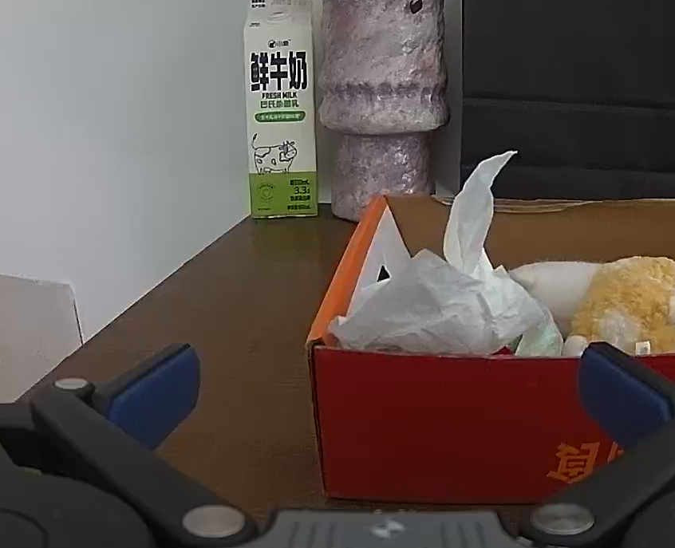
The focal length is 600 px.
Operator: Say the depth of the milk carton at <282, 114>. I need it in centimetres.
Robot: 60.5 centimetres.
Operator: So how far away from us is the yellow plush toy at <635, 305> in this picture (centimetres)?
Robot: 24.7 centimetres.
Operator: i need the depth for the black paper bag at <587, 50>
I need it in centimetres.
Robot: 50.3 centimetres.
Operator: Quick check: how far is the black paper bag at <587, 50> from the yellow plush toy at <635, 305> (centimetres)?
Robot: 35.7 centimetres.
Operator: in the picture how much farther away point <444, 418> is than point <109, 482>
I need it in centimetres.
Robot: 13.3 centimetres.
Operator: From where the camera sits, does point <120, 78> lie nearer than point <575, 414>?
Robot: No.
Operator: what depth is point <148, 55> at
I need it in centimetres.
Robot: 72.0 centimetres.
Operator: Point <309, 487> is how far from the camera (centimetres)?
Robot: 24.2 centimetres.
